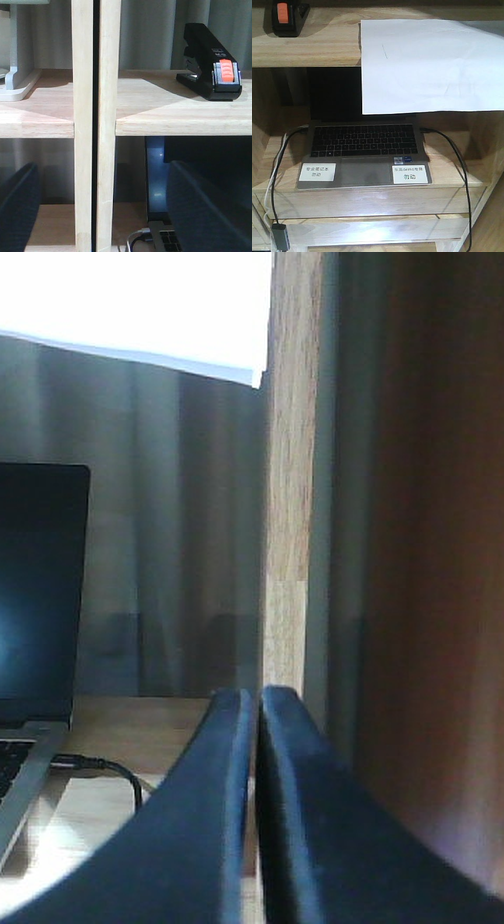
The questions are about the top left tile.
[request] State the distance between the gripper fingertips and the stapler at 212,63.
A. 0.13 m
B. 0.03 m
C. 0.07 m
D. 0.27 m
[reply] D
